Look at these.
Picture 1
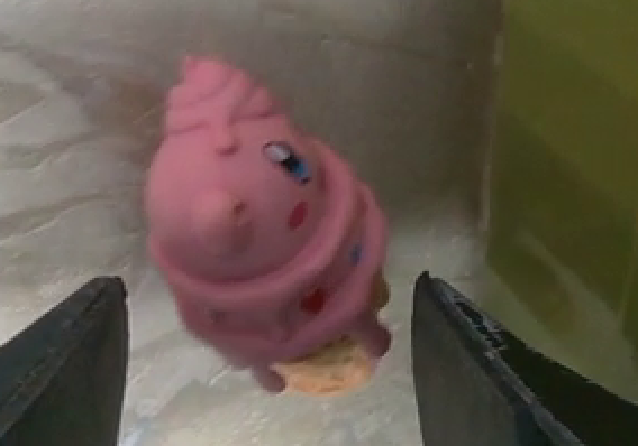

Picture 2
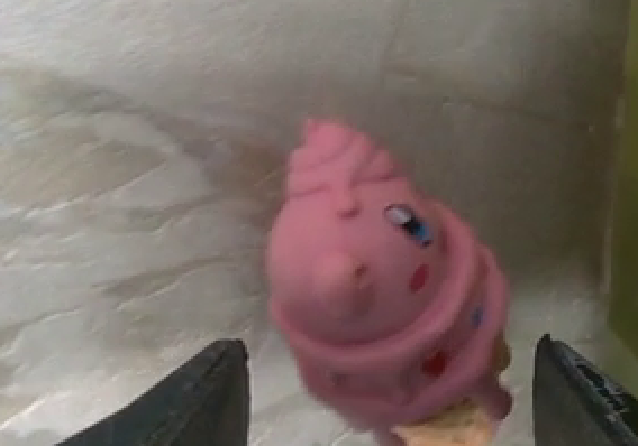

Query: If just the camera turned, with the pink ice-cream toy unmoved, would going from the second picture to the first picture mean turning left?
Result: no
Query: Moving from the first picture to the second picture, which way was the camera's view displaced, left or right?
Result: left
